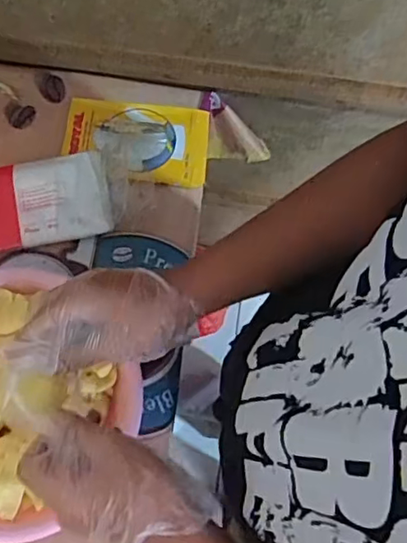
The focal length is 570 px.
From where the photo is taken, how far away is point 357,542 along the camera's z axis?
30.2 cm

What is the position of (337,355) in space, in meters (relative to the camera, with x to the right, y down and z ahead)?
(0.073, 0.044, 0.348)

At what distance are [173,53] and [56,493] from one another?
0.587 m

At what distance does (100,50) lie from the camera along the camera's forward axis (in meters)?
0.787

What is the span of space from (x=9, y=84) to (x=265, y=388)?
2.091ft

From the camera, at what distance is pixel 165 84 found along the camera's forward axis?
84.2cm

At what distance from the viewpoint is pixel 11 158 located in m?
0.780

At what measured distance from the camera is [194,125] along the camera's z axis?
820 mm

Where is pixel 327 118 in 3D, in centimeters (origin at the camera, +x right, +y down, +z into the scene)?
(19.1, -24.7, 90.5)

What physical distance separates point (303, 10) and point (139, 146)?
0.275 metres

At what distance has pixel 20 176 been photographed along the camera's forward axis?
0.741m

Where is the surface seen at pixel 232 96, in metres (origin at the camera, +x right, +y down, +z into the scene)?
(0.042, -0.277, 0.867)

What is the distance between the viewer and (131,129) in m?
0.767

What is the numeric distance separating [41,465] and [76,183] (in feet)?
1.296

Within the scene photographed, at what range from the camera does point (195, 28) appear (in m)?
0.732

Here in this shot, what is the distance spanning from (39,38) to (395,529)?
0.751 m

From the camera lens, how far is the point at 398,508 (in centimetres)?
27.8
